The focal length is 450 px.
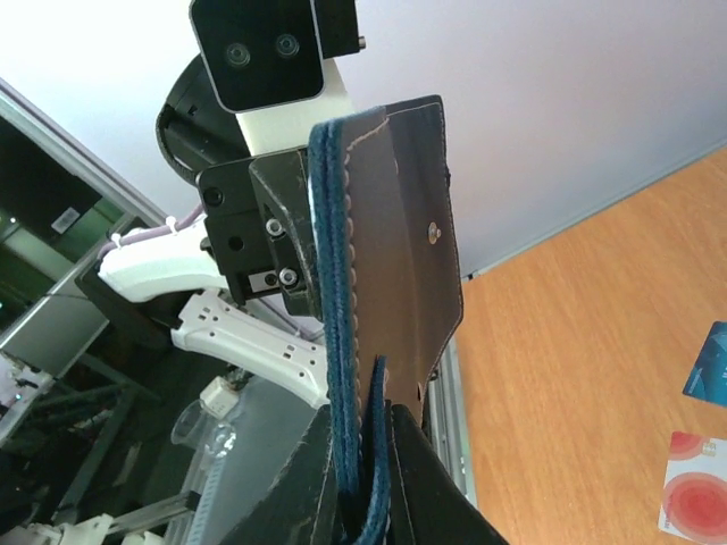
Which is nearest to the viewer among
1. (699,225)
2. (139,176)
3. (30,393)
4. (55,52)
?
(699,225)

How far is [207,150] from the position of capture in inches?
10.01

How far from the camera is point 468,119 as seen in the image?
0.634m

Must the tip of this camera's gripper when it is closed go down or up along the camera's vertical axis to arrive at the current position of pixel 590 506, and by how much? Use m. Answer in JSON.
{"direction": "down", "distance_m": 0.182}

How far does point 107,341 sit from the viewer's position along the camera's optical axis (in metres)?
3.481

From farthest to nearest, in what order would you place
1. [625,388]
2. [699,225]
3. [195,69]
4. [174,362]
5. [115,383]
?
[174,362] > [115,383] > [699,225] > [625,388] > [195,69]

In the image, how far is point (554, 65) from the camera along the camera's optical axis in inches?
22.90

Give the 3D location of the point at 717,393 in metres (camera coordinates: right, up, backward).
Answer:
(0.318, -0.111, -0.394)

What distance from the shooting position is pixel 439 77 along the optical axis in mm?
600

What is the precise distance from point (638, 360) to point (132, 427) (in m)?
3.563

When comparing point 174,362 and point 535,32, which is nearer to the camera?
point 535,32

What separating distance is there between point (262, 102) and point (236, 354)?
0.372 metres

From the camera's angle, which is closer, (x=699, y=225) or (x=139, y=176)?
(x=699, y=225)

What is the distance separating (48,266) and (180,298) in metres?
2.988

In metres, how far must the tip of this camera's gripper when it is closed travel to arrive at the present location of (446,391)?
0.533

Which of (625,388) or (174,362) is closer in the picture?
(625,388)

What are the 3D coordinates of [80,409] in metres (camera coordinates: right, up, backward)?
(-2.006, -1.003, -3.166)

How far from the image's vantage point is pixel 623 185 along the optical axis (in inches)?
26.80

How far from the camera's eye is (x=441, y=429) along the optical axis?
1.857 ft

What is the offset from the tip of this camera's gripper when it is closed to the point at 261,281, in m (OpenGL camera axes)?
(-0.046, 0.028, -0.111)

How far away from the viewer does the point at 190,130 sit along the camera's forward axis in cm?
24.9

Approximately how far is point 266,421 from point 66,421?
3.068 m

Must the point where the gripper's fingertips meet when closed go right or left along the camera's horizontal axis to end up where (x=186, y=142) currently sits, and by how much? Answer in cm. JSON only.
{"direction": "left", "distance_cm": 10.0}

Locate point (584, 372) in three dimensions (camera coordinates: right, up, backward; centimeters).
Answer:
(24.7, -11.4, -49.0)

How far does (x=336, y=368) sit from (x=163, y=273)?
37.8 cm

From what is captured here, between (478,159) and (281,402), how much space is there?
22.03 inches

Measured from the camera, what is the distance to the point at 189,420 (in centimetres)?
83.4
